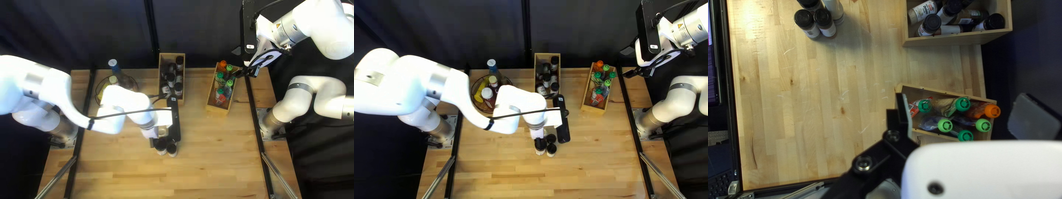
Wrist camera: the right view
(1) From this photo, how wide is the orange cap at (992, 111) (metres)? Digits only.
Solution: 0.04
